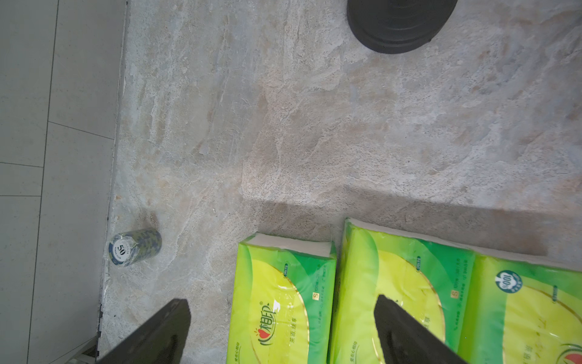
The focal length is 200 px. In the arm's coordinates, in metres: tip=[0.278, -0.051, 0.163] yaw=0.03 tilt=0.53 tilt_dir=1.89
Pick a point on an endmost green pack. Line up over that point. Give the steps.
Endmost green pack: at (285, 269)
Where the gripper would land: (299, 255)
Gap right in the picture ≈ -0.012 m
Gap up in the picture ≈ -0.012 m
Picture right, in the arm's axes = (cos(yaw), sin(yaw)) = (cos(0.03), sin(0.03)) = (1.000, 0.030)
Picture up, in the arm's axes = (-sin(yaw), cos(yaw)) = (-0.030, 1.000)
Move = gap right × picture right + gap up × picture up = -0.012 × (1.000, 0.030) + (-0.012) × (-0.030, 1.000) = (-0.012, -0.012) m
Target = tip + move = (0.278, -0.051) + (-0.012, -0.012) = (0.266, -0.063) m
Length of the move = √((-0.012)² + (-0.012)²) = 0.017 m
Lined up already (within 0.02 m)? 0.017 < 0.02, so yes
